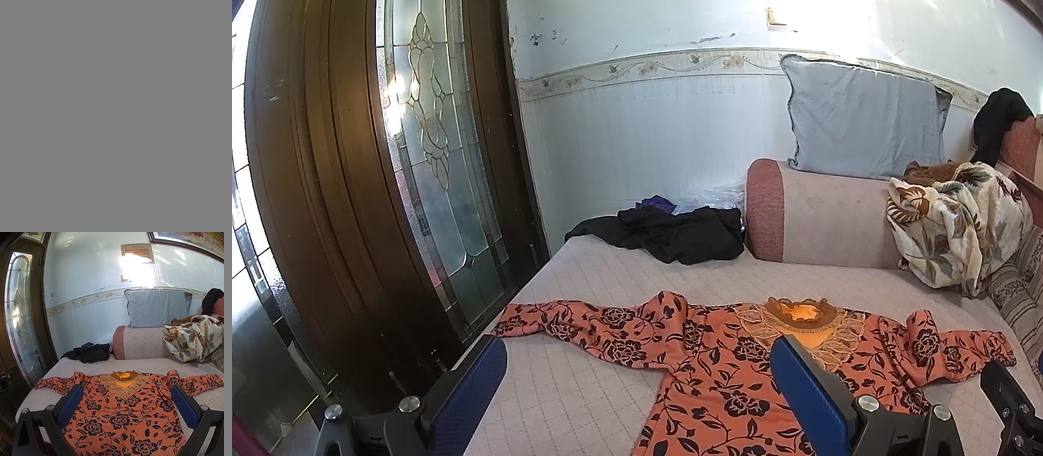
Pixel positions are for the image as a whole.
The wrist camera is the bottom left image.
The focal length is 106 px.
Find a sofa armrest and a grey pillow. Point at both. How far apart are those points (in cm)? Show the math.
Sofa armrest: pixel (141, 342), depth: about 81.3 cm
Grey pillow: pixel (157, 308), depth: about 84.4 cm
Gap across the image: about 35.1 cm
Depth gap = 84.4 - 81.3 = 3.1 cm
Straight-line distance = sqrt(gap across the image^2 + depth gap^2) = sqrt(35.1^2 + 3.1^2) = 35.2 cm
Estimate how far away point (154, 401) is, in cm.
40.9
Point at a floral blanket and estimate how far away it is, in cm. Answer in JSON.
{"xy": [195, 337], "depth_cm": 57.9}
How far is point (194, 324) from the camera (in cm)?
62.1
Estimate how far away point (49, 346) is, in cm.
105.3
